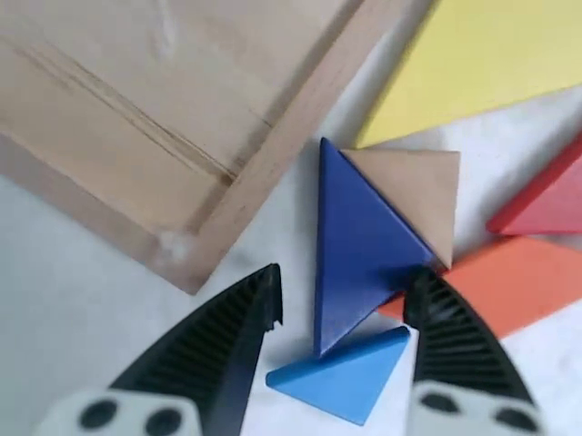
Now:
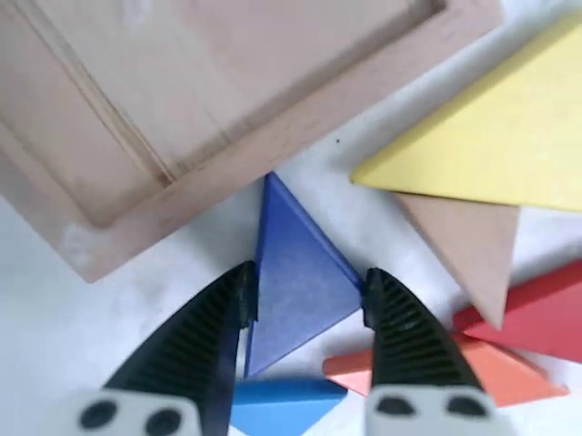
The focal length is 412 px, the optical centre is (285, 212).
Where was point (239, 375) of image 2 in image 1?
[303, 351]
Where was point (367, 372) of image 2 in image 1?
hidden
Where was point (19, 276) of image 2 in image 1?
[82, 299]
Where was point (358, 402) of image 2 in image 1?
hidden
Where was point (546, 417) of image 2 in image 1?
out of view
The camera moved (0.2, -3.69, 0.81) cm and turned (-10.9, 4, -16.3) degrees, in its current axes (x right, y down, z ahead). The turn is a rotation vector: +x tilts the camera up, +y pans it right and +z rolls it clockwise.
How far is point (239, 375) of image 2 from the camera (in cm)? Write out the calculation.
Same point in image 1: (303, 351)
Lens distortion: small
Corrected for the turn = (303, 351) rotated by (10.9, -4, 16.3) degrees = (247, 265)
Shift in y = 265 - 375 = -110 px
Pixels from centre = 265 - 212 = 53 px
Depth = (focal length · move down - pixels from centre · move ahead) / shift = (412 · (-3.69) - 53 · 0.81) / (-110) = (-1520.28 - 42.93) / (-110) = -1563.21 / (-110) = 14.2 cm
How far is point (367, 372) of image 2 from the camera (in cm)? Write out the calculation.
Same point in image 1: hidden, so can't triangulate
Estimated depth ≈ 13.0 cm
